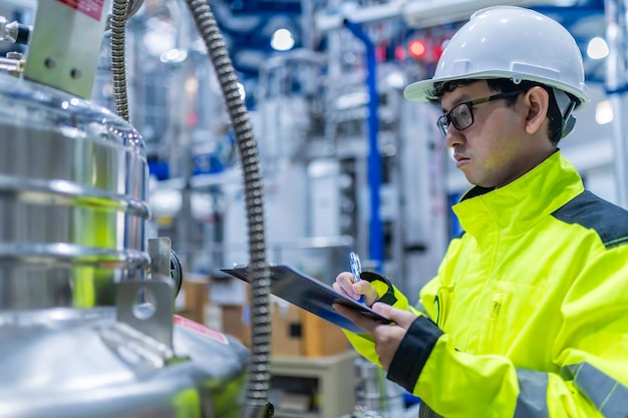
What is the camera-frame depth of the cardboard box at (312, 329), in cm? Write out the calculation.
Edge pixels: (271, 345), (350, 345)
True span across the line of sight ≈ 34.9 cm
Span in pixels = 350 − 271 = 79 px
Focal length ≈ 560 px
Depth = focal length × true span ÷ span in pixels = 560 × 34.9 ÷ 79 = 247.4 cm
